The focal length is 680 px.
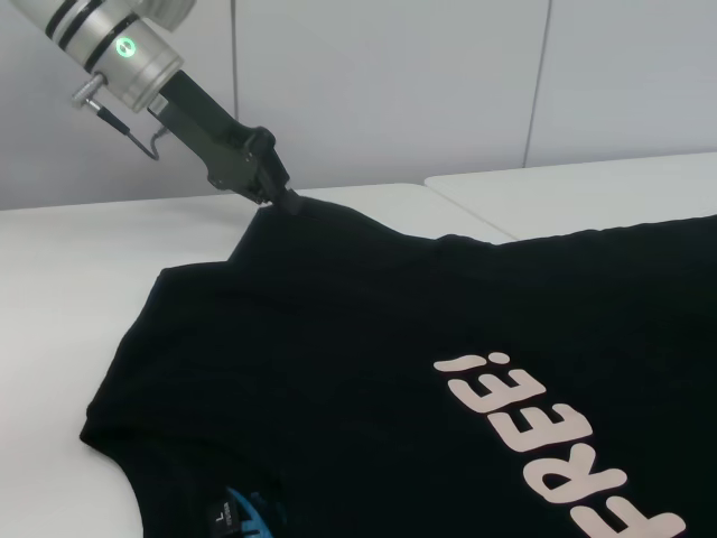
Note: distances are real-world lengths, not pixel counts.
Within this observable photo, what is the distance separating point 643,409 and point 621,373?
0.130ft

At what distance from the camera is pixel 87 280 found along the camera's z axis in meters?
0.541

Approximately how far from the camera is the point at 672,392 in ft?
1.414

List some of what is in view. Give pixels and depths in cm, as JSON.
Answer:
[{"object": "cloth", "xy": [447, 336], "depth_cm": 48.0}, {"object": "pale wall", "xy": [392, 89], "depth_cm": 84.4}]

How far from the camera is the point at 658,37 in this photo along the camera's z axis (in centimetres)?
95.0

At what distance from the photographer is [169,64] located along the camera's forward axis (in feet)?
1.780

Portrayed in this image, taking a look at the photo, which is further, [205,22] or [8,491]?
[205,22]

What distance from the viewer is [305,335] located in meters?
0.470

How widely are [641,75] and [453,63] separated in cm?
30.0

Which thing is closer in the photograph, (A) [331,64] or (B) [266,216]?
(B) [266,216]

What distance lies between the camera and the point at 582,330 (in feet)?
1.640

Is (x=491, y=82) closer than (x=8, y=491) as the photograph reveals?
No

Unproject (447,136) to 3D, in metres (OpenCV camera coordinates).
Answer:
(0.108, -0.177, 0.899)

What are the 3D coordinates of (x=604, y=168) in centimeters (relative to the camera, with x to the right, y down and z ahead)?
(33.4, -14.2, 95.4)

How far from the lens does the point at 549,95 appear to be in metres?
0.928

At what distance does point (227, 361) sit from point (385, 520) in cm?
16.4

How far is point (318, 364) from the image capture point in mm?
438

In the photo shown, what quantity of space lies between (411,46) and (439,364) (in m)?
0.510
